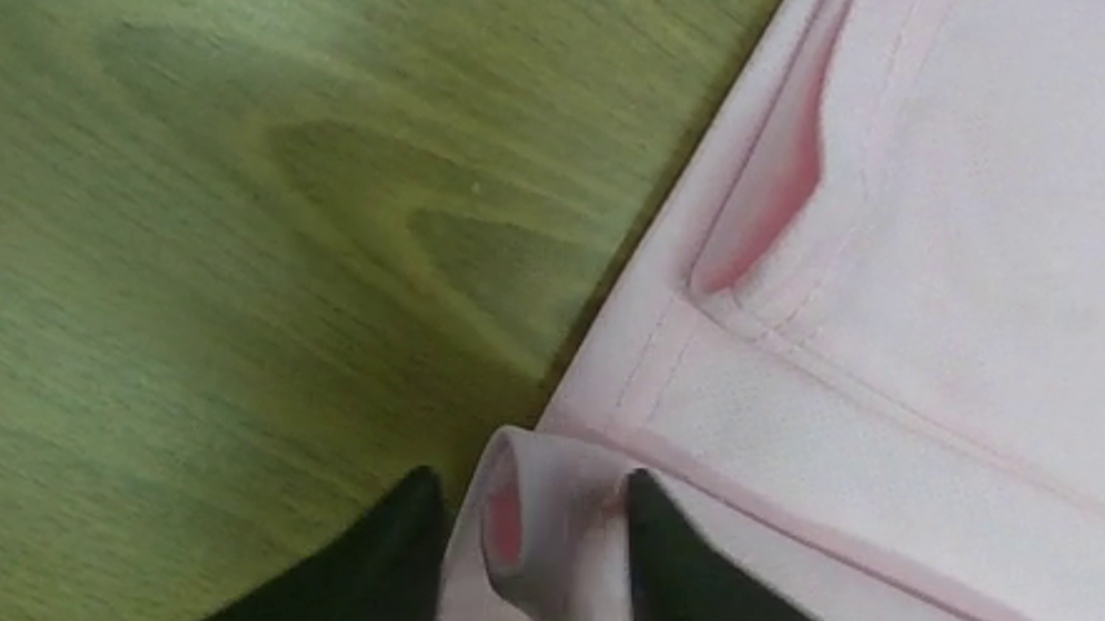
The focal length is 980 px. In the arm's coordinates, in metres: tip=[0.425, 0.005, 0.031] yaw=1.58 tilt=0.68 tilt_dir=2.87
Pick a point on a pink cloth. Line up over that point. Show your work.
Pink cloth: pixel (1066, 259)
Where the gripper would land: (528, 493)
Error right in the picture ≈ 0.098 m
Error up in the picture ≈ 0.031 m
Picture right, in the arm's axes = (cos(yaw), sin(yaw)) = (cos(1.58), sin(1.58)) = (-0.009, 1.000)
Picture up, in the arm's axes = (-sin(yaw), cos(yaw)) = (-1.000, -0.009)
Move = error right × picture right + error up × picture up = 0.098 × (-0.009, 1.000) + 0.031 × (-1.000, -0.009) = (-0.032, 0.098) m
New position = tip + move = (0.425, 0.005) + (-0.032, 0.098) = (0.393, 0.103) m
Distance to move = √((-0.032)² + 0.098²) = 0.103 m
Lined up to begin with (within 0.02 m)? 0.103 ≥ 0.02, so no
